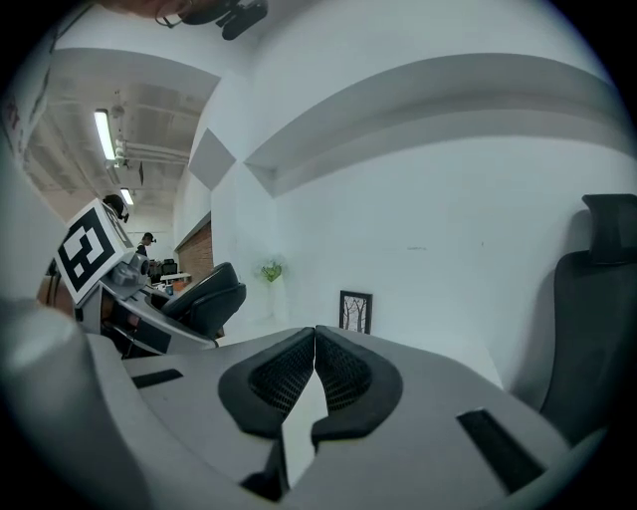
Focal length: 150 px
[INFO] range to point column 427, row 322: 345 millimetres
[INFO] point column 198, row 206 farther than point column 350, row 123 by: 787 millimetres
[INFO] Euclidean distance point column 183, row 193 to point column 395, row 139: 3060 millimetres
